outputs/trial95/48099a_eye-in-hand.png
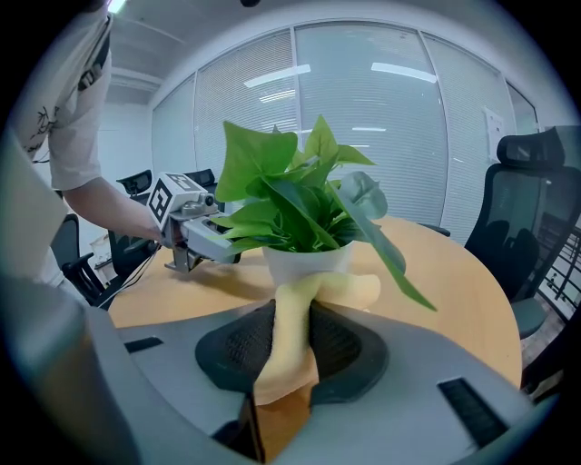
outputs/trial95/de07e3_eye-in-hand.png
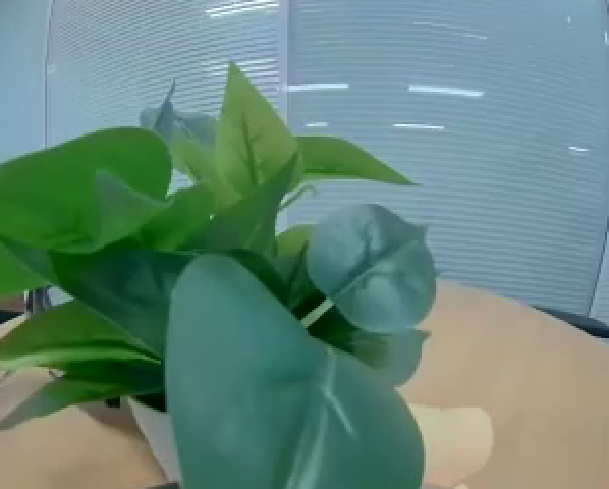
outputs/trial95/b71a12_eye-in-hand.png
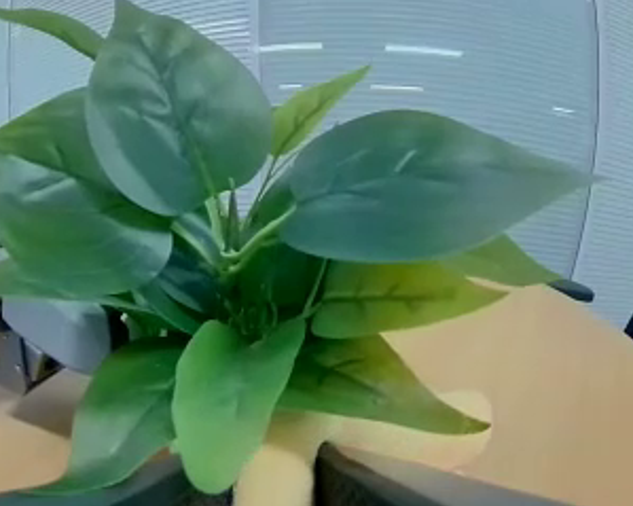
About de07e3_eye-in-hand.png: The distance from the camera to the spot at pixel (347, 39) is 93.4 centimetres.
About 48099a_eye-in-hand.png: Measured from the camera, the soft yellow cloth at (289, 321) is 9.6 centimetres away.
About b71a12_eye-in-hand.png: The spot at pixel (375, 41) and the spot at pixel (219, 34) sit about 48.3 centimetres from each other.
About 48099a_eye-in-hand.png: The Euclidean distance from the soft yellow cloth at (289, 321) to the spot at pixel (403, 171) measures 113.1 centimetres.
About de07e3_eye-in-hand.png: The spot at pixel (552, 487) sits 13.9 centimetres from the camera.
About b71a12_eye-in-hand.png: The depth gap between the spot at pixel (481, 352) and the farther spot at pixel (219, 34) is 59.1 centimetres.
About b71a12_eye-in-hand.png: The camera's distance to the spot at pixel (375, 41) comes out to 88.8 centimetres.
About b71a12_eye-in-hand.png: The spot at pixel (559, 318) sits 39.2 centimetres from the camera.
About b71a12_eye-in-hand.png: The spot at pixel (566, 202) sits 95.9 centimetres from the camera.
